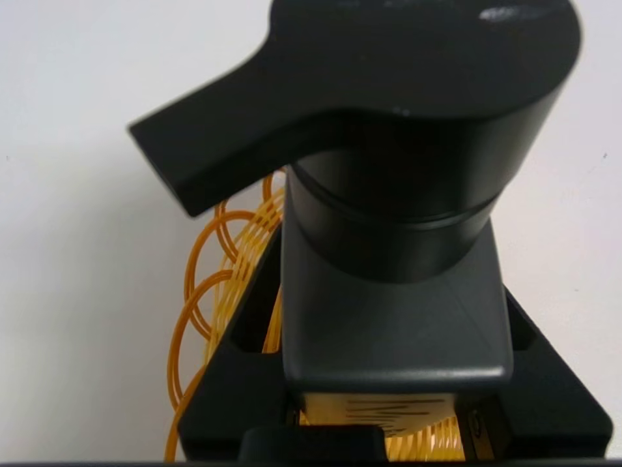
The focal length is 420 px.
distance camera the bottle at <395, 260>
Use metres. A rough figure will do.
About 0.07 metres.
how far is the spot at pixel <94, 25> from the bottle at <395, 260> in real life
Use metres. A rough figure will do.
Approximately 0.31 metres.
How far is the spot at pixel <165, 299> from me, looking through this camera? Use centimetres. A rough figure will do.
22 centimetres.
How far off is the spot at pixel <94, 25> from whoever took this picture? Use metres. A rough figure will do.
Depth: 0.29 metres.
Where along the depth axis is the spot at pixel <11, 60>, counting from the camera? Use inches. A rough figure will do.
11 inches, roughly.
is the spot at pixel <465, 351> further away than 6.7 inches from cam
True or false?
false
